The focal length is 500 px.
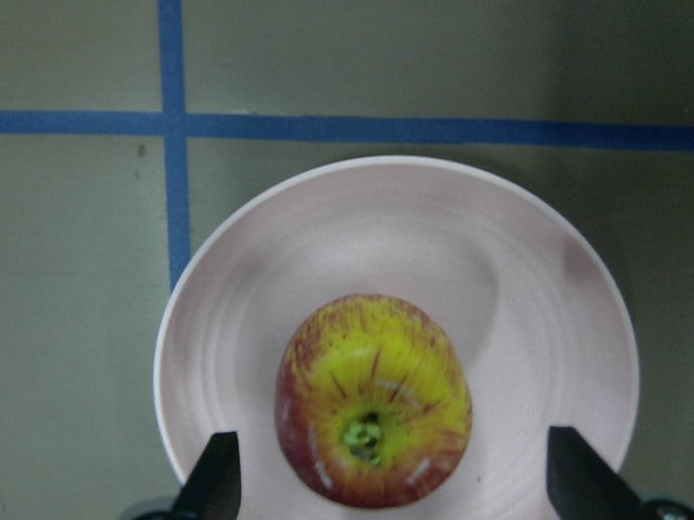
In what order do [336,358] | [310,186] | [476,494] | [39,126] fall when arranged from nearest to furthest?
[336,358] < [310,186] < [39,126] < [476,494]

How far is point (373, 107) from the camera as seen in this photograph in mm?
208

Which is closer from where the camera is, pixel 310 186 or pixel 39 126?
pixel 310 186

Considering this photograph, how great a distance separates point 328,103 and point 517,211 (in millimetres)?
88

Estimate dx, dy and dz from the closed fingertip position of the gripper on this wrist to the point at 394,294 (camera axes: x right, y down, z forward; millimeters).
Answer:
(7, -43, 60)

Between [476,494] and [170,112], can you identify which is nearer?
[170,112]

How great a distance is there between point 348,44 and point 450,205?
77 millimetres

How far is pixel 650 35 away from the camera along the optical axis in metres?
0.196

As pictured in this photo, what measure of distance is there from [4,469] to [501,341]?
258 millimetres

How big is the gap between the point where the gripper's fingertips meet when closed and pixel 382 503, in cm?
2.3

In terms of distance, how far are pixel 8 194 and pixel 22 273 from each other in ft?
0.120

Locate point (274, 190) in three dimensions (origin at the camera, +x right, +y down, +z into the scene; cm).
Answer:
(-2.9, -2.6, 19.1)

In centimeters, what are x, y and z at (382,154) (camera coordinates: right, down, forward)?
(1.3, -4.4, 21.2)

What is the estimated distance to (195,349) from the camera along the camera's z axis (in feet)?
0.718

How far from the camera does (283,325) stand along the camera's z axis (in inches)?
8.87

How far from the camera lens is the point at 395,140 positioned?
21.0cm

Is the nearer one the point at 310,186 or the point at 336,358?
the point at 336,358

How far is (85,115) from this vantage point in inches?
8.43

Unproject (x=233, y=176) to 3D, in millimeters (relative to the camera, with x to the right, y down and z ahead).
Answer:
(-51, -36, 217)

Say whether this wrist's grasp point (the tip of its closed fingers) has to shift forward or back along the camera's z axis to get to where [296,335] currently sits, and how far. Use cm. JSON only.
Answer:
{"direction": "forward", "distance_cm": 2.2}

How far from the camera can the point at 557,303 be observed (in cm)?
21.1

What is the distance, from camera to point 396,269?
21.8 cm

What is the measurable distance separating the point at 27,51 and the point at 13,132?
0.115ft

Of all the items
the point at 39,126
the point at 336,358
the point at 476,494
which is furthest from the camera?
the point at 476,494

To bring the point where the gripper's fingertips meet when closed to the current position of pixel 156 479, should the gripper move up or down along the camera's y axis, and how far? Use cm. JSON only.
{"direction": "down", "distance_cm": 5.3}

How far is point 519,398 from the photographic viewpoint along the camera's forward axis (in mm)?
229
